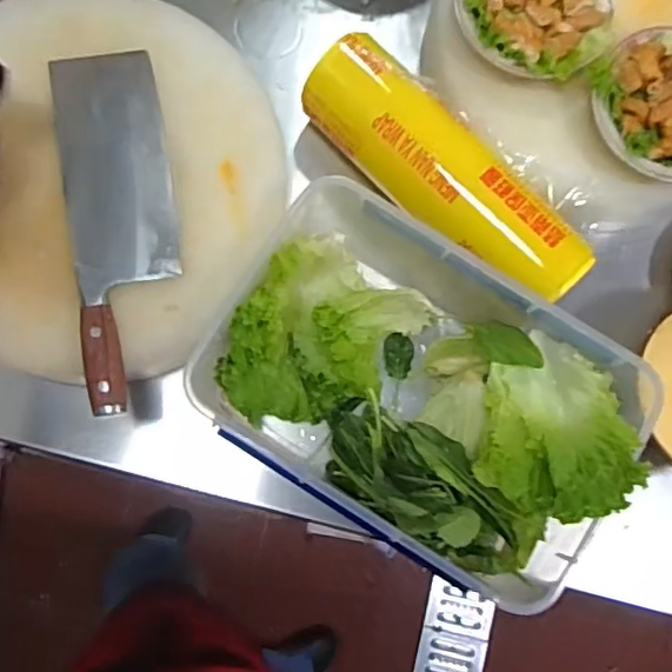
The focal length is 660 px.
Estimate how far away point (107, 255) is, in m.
0.577
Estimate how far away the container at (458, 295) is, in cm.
60.4
